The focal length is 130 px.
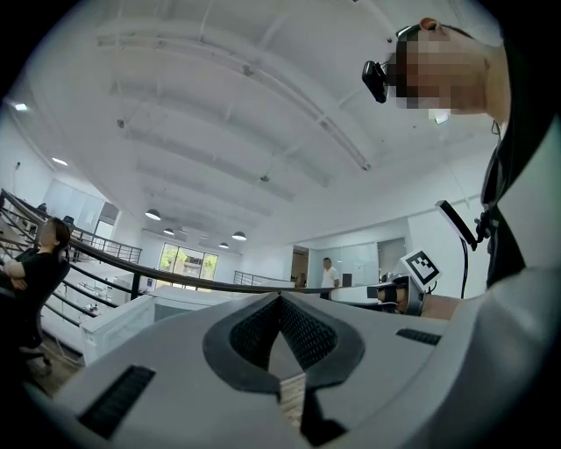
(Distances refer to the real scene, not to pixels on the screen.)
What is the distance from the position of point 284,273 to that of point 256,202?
2976mm

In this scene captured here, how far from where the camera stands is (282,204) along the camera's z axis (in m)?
5.217

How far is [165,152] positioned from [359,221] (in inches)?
218.32

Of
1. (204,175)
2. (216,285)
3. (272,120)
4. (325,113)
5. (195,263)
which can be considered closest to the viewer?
(216,285)

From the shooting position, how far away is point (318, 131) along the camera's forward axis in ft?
7.588

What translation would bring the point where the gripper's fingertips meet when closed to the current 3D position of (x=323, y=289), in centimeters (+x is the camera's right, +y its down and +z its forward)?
(70.4, 104.0, 191.8)

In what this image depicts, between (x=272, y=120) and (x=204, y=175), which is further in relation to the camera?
(x=204, y=175)

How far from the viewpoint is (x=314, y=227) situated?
12.197ft

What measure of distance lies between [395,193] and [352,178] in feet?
3.842

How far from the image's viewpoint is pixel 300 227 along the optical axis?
4151mm

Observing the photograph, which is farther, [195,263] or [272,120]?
[195,263]

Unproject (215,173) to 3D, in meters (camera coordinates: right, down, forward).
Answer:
(-2.080, -1.641, 3.839)

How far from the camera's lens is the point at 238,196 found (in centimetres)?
500.0

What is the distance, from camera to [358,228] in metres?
2.702

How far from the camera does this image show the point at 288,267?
4.947 meters

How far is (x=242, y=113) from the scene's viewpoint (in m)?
2.091

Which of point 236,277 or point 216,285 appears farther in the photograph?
point 236,277

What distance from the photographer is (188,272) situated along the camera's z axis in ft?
18.459

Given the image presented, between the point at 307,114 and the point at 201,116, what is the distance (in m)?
2.082

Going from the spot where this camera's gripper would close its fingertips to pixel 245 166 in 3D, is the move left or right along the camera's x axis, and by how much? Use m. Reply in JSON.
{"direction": "left", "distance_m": 0.996}

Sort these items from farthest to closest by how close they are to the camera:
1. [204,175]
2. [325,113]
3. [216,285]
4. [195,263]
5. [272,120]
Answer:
[195,263] → [204,175] → [272,120] → [325,113] → [216,285]

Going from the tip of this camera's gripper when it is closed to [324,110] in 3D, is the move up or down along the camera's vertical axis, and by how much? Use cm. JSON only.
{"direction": "up", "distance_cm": 192.8}

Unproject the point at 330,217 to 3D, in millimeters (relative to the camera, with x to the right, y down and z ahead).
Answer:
(1333, -195, 3365)

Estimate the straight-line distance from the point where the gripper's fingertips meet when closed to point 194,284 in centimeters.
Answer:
147.6

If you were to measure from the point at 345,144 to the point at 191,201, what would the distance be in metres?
5.801

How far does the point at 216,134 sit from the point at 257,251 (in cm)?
516.8

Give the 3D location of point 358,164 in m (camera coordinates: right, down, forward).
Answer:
(1.751, -1.356, 2.594)
